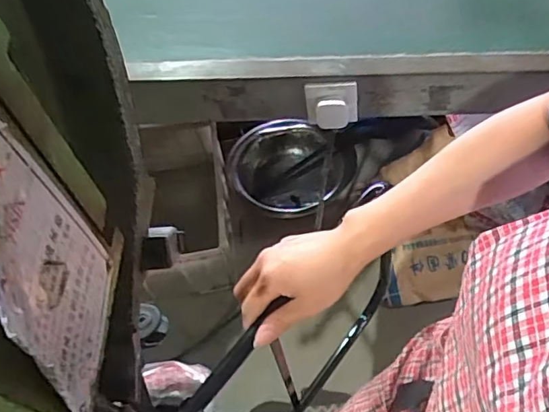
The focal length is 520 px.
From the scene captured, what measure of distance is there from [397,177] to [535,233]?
1.28 metres

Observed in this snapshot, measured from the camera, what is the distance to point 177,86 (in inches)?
34.60

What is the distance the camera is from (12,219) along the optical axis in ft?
0.60

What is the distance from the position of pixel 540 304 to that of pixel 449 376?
0.12 metres

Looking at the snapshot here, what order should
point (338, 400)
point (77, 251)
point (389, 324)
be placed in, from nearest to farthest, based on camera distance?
point (77, 251) → point (338, 400) → point (389, 324)

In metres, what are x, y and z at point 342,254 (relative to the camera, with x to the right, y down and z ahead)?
(0.063, 0.043, 0.455)

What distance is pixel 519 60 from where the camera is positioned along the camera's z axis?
81.5 centimetres

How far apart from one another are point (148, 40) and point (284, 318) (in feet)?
2.11

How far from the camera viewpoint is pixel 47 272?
0.20m

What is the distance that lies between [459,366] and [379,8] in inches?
35.50

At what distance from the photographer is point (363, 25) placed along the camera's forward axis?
1047 millimetres

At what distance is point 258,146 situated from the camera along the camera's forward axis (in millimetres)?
1752

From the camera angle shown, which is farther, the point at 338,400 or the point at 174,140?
the point at 174,140

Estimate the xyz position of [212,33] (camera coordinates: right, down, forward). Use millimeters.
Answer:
(-101, -311, 978)

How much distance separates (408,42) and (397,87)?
28.7 cm

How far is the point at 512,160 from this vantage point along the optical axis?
413 millimetres

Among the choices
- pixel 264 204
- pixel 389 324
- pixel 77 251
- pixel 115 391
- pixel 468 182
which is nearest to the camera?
pixel 77 251

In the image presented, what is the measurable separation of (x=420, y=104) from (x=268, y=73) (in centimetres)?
26.5

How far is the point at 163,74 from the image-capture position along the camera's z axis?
896 millimetres

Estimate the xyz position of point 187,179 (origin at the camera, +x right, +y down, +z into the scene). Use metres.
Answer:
(-0.277, -0.092, 1.871)

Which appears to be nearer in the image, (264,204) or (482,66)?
(482,66)

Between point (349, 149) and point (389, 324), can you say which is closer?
point (389, 324)

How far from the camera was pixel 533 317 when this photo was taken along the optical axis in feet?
0.75
